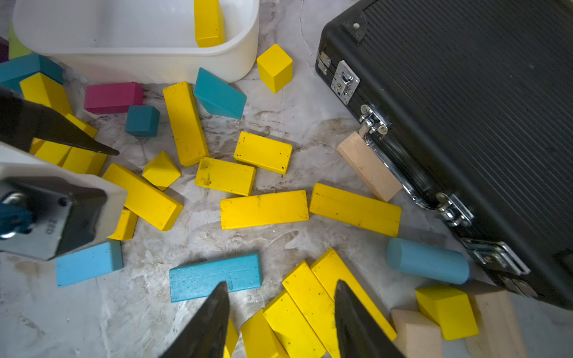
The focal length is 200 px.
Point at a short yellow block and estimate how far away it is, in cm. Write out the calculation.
Location: (367, 213)
Endpoints: (312, 196), (399, 222)
Span in the image = sqrt((399 - 312)^2 + (222 - 196)^2) = 91 px
Physical span ≈ 9.1 cm
Distance = focal length * physical span / span in the image = 200 * 9.1 / 91 = 20.0 cm
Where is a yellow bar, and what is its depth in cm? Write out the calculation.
Location: (279, 208)
Endpoints: (220, 214), (307, 205)
Span in the image = sqrt((307 - 220)^2 + (214 - 205)^2) = 87 px
Physical span ≈ 9.0 cm
Distance = focal length * physical span / span in the image = 200 * 9.0 / 87 = 20.7 cm
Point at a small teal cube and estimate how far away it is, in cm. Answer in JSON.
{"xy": [142, 123], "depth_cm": 23.0}
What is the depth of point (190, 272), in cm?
19.9
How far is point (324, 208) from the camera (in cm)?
20.7
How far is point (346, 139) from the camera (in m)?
0.220
